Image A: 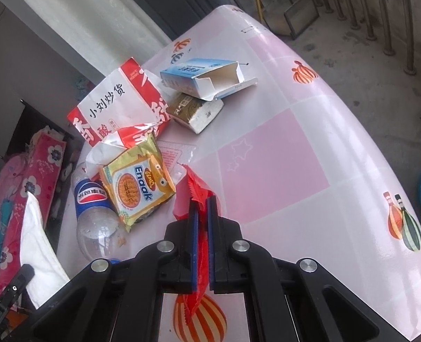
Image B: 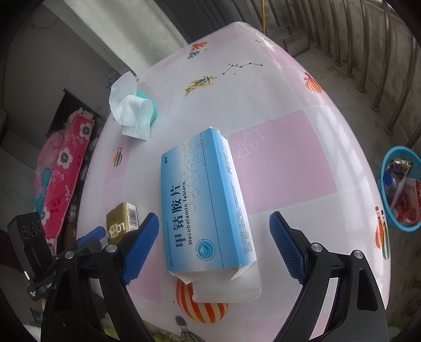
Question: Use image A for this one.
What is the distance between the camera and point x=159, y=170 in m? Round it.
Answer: 0.24 m, roughly.

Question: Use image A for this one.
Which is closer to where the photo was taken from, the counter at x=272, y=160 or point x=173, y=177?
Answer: The nearer one is the counter at x=272, y=160.

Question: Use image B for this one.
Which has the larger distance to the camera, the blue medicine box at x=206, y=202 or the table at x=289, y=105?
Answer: The table is the farther one.

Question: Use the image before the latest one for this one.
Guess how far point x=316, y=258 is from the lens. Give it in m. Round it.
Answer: It's roughly 0.13 m from the lens.

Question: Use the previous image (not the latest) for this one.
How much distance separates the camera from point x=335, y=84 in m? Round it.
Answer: Roughly 0.72 m.

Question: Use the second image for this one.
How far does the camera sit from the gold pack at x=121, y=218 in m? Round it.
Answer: Approximately 0.18 m.

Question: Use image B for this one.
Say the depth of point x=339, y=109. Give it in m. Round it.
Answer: About 0.59 m.

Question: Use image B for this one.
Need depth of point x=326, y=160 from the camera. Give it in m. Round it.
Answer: Somewhere near 0.13 m.

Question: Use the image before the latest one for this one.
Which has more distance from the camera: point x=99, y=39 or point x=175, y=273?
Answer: Point x=99, y=39 is farther.

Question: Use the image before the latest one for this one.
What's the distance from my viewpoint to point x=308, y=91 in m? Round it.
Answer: The depth is 0.20 m.

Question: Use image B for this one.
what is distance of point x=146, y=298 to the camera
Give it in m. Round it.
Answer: It's 0.16 m away.

